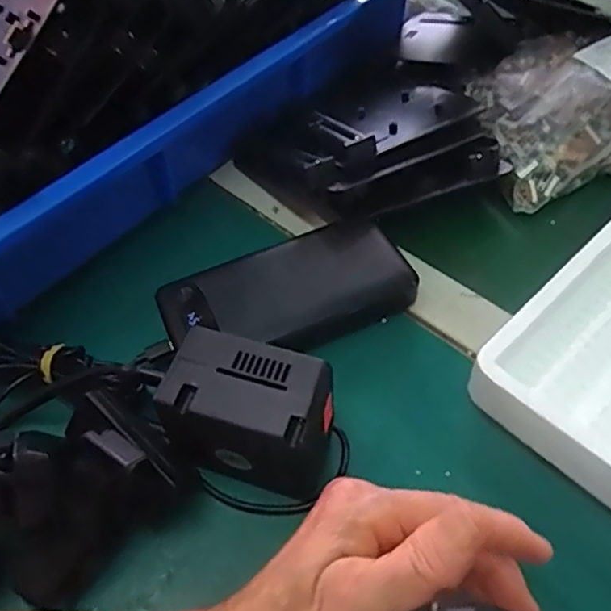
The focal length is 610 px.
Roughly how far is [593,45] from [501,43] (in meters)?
0.121

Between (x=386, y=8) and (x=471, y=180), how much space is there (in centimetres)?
22.4

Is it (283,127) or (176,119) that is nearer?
(176,119)

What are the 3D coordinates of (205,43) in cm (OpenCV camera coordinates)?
(-7.3, -19.2, 43.0)

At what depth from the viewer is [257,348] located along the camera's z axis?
30.2 cm

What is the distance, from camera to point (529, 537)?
0.857 ft

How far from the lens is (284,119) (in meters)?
0.523

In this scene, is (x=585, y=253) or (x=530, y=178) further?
(x=530, y=178)

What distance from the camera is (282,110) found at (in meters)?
0.513

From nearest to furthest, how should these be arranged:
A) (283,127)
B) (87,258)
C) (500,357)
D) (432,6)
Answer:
1. (500,357)
2. (87,258)
3. (283,127)
4. (432,6)

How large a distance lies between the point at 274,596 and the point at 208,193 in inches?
12.31

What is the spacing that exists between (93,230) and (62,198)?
4.5cm

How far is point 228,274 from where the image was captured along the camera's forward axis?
15.79 inches

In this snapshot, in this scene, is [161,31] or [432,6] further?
[432,6]

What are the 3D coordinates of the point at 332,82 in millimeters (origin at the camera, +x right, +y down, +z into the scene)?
(25, -204, 545)

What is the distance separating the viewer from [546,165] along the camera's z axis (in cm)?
45.1

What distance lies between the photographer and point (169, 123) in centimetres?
40.1

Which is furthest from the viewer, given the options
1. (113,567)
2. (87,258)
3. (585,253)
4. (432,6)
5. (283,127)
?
(432,6)

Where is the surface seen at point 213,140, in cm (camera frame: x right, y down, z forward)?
(-7.0, -12.5, 45.2)

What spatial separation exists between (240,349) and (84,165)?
0.549 feet

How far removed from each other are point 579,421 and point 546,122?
0.807ft

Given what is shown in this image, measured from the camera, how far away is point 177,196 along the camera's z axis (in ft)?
1.503

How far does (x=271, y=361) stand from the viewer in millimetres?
296
